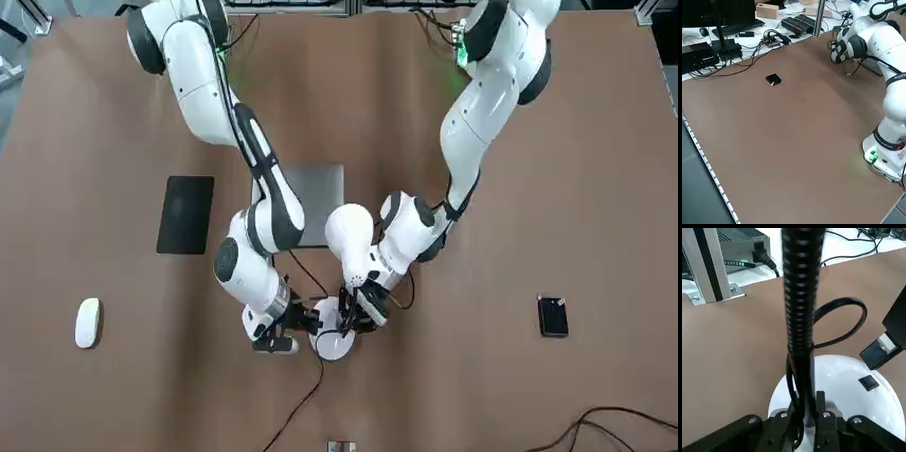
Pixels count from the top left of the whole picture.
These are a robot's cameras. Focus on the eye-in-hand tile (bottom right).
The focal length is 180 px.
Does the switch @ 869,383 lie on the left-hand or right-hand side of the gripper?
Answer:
right
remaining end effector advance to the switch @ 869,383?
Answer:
2.0 inches
